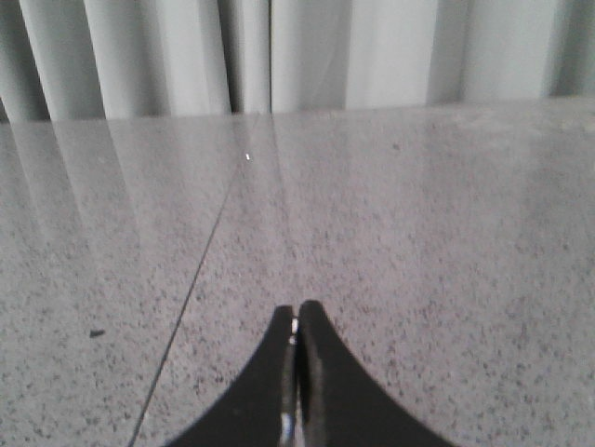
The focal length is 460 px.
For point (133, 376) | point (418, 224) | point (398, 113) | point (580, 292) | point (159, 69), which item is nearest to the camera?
point (133, 376)

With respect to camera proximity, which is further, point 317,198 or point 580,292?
point 317,198

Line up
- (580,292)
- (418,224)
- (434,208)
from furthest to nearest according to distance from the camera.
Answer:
(434,208)
(418,224)
(580,292)

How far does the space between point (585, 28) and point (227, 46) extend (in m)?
0.505

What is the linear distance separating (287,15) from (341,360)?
622 millimetres

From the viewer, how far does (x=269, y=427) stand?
0.213ft

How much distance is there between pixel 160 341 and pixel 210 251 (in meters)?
0.090

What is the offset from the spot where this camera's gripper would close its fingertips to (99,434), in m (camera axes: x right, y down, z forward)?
(-0.083, 0.059, 0.073)

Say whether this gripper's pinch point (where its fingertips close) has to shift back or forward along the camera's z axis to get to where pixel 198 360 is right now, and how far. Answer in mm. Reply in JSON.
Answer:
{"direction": "forward", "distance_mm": 108}

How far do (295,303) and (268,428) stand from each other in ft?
0.651

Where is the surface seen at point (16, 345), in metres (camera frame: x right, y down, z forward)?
(-0.145, 0.069, 0.241)

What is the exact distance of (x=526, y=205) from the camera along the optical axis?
358mm

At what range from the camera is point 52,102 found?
700 mm

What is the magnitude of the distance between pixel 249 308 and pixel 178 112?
20.14 inches

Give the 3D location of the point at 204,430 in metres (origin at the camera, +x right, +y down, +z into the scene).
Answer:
(-0.013, 0.030, 0.065)

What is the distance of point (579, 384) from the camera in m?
0.200

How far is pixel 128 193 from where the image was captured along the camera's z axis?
1.388 ft

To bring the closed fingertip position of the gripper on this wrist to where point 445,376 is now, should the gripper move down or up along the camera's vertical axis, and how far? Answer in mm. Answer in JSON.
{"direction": "down", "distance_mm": 42}

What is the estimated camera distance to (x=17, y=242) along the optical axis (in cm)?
34.5

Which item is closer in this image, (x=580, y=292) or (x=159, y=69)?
(x=580, y=292)

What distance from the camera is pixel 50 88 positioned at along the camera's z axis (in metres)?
0.691

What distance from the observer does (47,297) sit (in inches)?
10.95

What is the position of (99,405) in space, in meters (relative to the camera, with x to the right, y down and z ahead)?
(-0.086, 0.085, 0.203)

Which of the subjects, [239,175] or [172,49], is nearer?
[239,175]

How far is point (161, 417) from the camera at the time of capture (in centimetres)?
19.6

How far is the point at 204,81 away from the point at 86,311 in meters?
0.473

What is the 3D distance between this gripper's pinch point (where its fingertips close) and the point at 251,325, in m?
0.135
